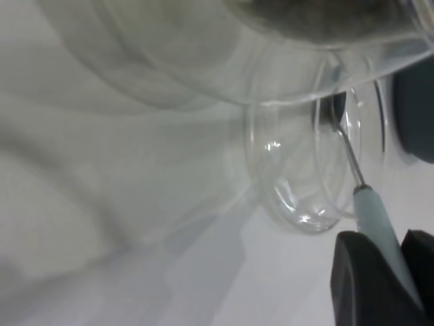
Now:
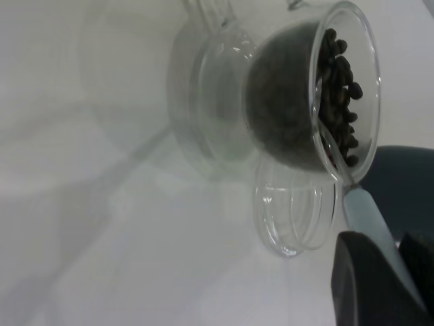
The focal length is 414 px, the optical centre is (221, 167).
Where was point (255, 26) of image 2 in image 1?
out of view
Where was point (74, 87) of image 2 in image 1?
out of view
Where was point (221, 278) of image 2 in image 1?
[203, 297]
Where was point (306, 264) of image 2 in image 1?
hidden
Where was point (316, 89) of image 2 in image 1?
out of view
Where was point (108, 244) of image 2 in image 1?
out of view
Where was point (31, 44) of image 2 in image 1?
out of view
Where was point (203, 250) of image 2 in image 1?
[156, 260]
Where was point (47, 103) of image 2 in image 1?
out of view
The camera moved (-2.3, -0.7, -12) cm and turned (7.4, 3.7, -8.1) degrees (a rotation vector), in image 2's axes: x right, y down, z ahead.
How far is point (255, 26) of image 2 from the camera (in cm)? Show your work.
Same point in image 1: out of view, so can't triangulate
Depth by eye ~ 28.2 cm
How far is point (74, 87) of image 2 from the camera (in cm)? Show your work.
Same point in image 1: out of view, so can't triangulate
Depth by eye ~ 17.8 cm
